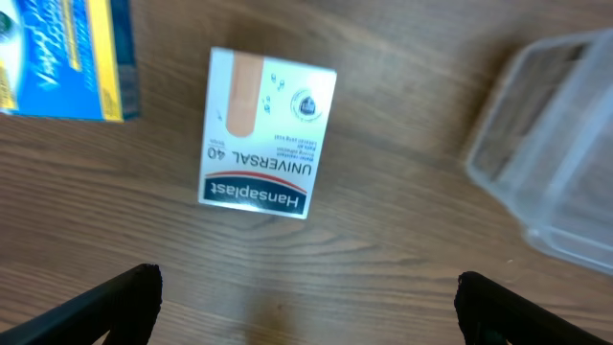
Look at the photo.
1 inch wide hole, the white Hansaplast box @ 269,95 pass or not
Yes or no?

No.

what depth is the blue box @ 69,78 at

7.9 inches.

